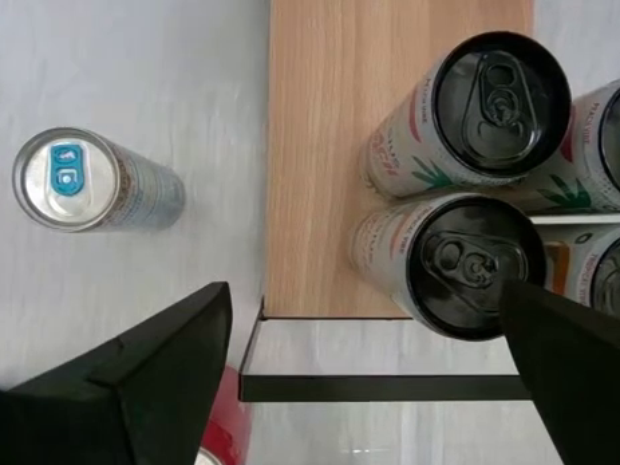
farther from lens, point column 596, row 211 or point column 322, row 294 - point column 322, row 294
nearest pick (point column 505, row 278, point column 478, row 413) - point column 505, row 278
far object point column 509, row 251 vs point column 3, row 224 - point column 3, row 224
point column 297, row 66 z distance from camera - 30.9 cm
measured distance point column 3, row 224 to point column 509, row 251 - 36.4 cm
measured distance point column 297, row 66 to point column 596, row 211 - 21.4 cm
